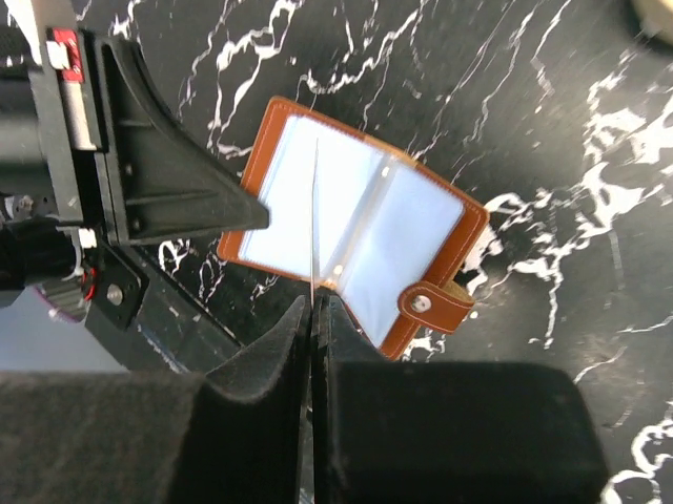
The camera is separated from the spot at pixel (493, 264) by 239 millimetres.
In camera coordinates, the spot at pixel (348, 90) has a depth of 258 millimetres.
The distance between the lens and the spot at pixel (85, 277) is 409 millimetres.
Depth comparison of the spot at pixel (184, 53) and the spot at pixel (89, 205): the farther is the spot at pixel (184, 53).
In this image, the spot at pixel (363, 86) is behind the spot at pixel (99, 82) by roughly 69 millimetres.
